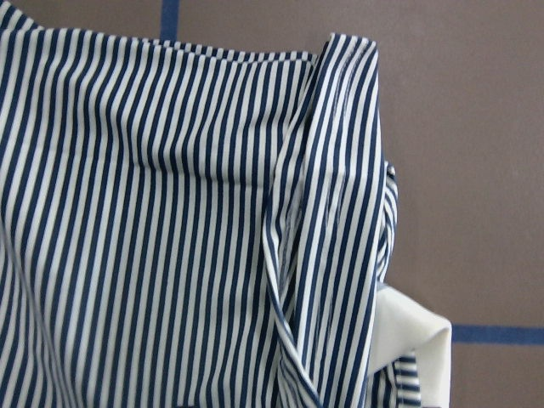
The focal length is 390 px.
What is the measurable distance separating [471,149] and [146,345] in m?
0.21

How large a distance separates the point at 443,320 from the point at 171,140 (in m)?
0.17

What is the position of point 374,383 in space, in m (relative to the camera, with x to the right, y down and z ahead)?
(0.054, 0.096, 0.209)

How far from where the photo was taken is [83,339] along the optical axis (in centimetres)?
19.5

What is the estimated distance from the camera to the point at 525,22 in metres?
0.23

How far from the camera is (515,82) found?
0.23m

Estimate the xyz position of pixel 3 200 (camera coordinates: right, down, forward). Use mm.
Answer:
(-135, -1, 197)

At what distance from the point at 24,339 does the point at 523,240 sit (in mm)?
272

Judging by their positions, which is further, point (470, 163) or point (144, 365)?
point (470, 163)

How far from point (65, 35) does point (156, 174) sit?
92 mm

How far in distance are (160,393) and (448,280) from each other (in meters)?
0.16

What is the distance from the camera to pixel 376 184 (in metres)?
0.20

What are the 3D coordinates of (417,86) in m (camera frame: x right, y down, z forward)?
(0.083, -0.067, 0.226)

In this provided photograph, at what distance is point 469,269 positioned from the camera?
0.22m

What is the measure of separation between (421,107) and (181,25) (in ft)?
0.47

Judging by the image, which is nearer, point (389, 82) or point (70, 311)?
point (70, 311)

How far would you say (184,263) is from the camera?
8.08 inches

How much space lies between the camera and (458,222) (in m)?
0.22

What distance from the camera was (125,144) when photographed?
8.23 inches

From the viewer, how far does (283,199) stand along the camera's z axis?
20.1 centimetres

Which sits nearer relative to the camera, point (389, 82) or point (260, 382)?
point (260, 382)
